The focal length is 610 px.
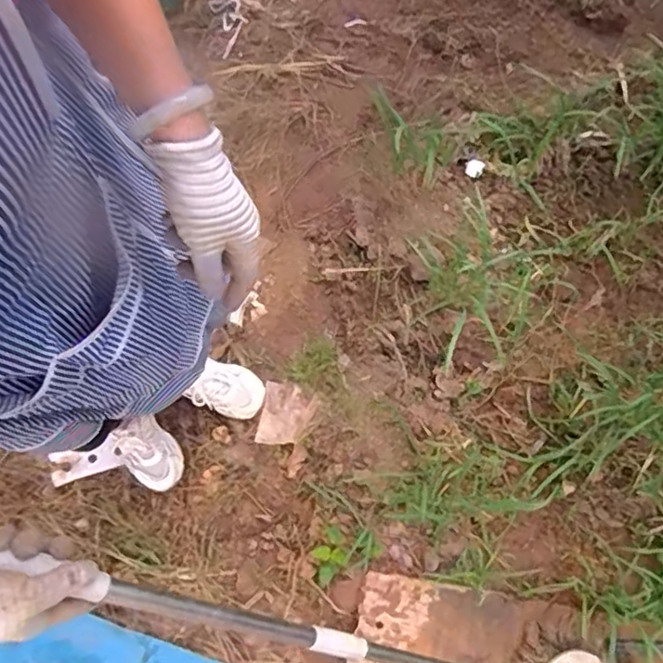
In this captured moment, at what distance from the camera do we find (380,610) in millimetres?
1117

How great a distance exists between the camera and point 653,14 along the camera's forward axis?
152.9 cm

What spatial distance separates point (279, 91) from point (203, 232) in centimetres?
107.7

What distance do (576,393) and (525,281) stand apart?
0.25 meters

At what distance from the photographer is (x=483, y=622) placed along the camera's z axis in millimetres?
1112

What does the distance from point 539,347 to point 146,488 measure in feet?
2.81

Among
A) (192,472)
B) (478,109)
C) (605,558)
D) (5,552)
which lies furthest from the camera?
(478,109)

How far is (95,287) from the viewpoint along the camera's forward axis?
558mm

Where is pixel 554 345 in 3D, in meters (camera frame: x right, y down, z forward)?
(0.472, 0.031, 1.278)

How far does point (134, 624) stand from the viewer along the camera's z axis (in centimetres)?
117.4

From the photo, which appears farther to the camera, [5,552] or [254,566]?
[254,566]

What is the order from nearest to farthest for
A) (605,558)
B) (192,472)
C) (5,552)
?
(5,552)
(605,558)
(192,472)

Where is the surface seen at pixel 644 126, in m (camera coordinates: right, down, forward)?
(0.696, -0.453, 1.357)

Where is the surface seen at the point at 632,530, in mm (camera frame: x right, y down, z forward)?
(596, 393, 1174)

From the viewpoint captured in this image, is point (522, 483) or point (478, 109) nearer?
point (522, 483)

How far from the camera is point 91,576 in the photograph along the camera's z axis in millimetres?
519

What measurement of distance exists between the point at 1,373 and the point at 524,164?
1.12 meters

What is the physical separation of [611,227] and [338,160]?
61.1 centimetres

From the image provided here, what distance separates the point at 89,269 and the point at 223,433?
76.3 cm

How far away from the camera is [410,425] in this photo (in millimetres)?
1212

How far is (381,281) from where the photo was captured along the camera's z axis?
129.1 cm

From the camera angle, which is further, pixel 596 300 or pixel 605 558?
pixel 596 300

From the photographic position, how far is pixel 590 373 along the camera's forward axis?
1247 millimetres
